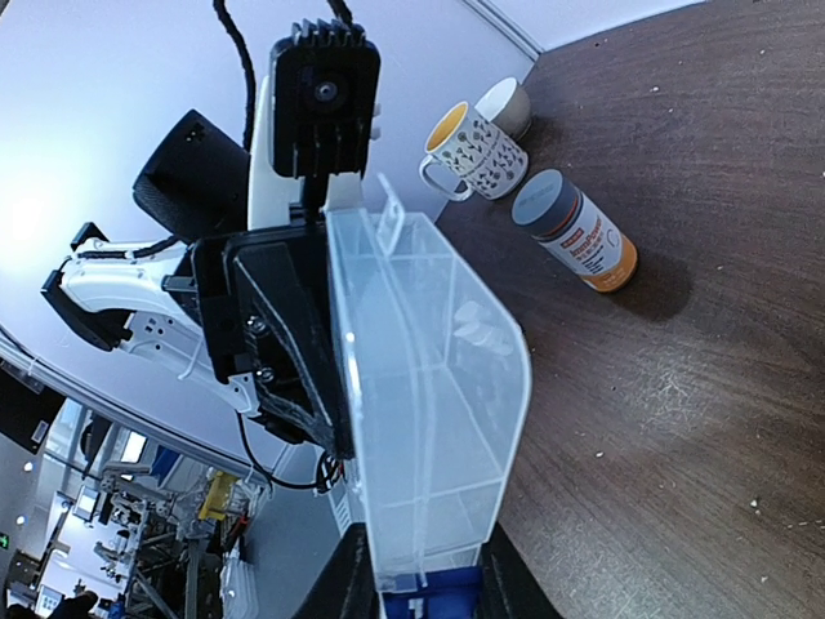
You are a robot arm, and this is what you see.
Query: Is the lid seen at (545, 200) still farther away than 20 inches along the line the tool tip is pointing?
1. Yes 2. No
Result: 2
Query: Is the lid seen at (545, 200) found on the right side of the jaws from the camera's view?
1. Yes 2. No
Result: 1
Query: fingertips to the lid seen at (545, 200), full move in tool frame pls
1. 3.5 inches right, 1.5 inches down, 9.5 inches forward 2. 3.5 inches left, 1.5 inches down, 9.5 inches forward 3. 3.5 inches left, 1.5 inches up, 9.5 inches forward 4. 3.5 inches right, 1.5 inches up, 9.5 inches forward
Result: 4
